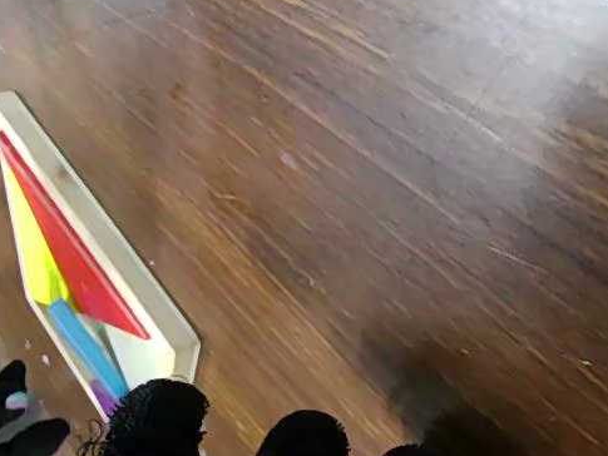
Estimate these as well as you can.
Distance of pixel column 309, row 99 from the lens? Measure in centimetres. 16.0 centimetres
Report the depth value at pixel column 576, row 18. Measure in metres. 0.108 metres
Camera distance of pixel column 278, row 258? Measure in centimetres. 19.2 centimetres
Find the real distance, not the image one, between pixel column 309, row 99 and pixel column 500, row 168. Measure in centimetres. 5.1 centimetres
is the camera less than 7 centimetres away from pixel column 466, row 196 No
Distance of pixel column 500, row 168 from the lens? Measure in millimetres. 126 millimetres
